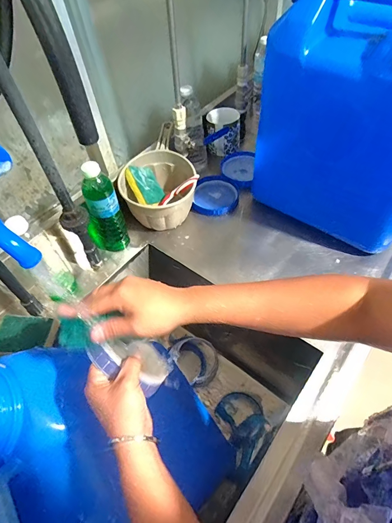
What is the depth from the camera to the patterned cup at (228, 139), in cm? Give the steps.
Edge pixels: (222, 107), (222, 157)
Real span across the line of sight ~ 13.5 cm
Span in pixels = 157 - 107 = 50 px
Focal length ~ 320 px
Depth = focal length * real span / span in pixels = 320 * 13.5 / 50 = 86.4 cm
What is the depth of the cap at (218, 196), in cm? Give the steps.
Edge pixels: (193, 196), (239, 196)
Real span across the line of sight ~ 11.2 cm
Span in pixels = 239 - 193 = 46 px
Depth = focal length * real span / span in pixels = 320 * 11.2 / 46 = 77.9 cm
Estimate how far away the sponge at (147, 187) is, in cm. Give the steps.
Edge pixels: (133, 166), (155, 205)
Real span across the line of sight ~ 10.2 cm
Span in pixels = sqrt((155 - 133)**2 + (205 - 166)**2) = 45 px
Depth = focal length * real span / span in pixels = 320 * 10.2 / 45 = 72.5 cm
